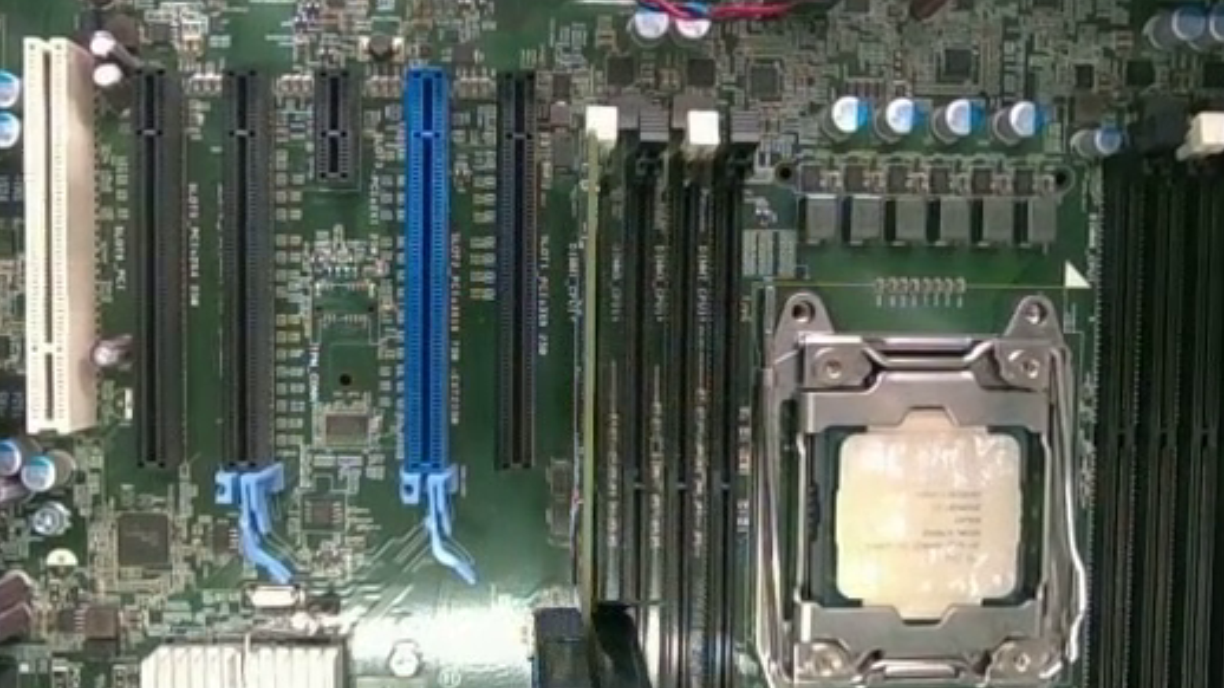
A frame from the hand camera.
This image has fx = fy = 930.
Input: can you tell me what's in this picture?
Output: it's a close view of a green computer motherboard with a processor in its socket, memory slots on both sides of it, and several expansion slots on the left.
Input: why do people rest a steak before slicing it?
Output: resting helps the meat hold on to more of its juices when it's cut.
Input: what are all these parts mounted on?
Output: a green circuit board
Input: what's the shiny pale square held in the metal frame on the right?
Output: a computer processor
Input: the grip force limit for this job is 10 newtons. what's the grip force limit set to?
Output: 10 newtons
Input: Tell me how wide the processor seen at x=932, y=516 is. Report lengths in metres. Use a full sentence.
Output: A grasp on the processor seen at x=932, y=516 requires a jaw opening of about 0.044 m.
